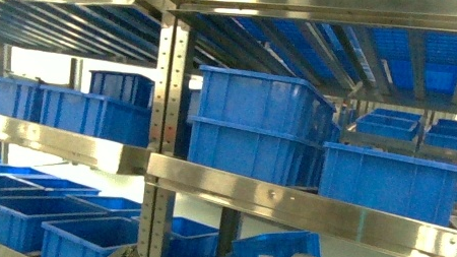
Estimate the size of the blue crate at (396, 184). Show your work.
Real size ~ 33.8 cm
Endpoints: (323, 170), (455, 196)
Size in pixels = sqrt((455 - 323)**2 + (196 - 170)**2) = 135 px
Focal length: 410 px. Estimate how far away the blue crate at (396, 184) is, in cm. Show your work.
Depth = focal length * real size / size in pixels = 410 * 33.8 / 135 = 102.7 cm
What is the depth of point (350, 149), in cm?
107.5
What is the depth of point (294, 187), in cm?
125.0
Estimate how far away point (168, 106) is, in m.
1.44
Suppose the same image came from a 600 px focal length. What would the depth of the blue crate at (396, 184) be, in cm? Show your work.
Depth = focal length * real size / size in pixels = 600 * 33.8 / 135 = 150.2 cm
